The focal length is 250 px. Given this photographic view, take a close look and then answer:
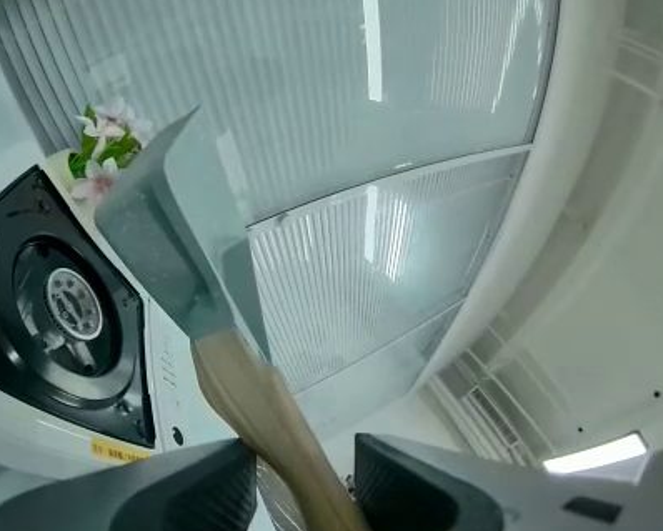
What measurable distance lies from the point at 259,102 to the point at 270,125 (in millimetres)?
53

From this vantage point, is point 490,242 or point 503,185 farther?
point 490,242

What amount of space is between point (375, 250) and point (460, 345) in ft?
8.698

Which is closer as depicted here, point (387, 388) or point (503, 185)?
point (503, 185)

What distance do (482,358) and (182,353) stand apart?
156.97 inches

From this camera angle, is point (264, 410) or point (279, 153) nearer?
point (264, 410)

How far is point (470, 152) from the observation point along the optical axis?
0.858m

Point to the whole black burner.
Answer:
[52,303]

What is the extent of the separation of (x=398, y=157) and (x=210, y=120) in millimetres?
506

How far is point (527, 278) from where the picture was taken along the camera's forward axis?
2.461 metres

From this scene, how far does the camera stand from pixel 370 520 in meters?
0.063

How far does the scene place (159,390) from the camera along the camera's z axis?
0.721ft

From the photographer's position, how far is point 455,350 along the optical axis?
2.912 m

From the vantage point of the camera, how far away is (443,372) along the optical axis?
350.1 cm

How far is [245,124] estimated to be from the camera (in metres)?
0.468

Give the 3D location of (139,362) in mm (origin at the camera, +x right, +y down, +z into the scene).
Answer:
(-208, 98, 213)

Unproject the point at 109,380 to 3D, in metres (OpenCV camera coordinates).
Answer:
(-0.188, 0.090, 0.150)

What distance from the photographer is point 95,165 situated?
224 mm
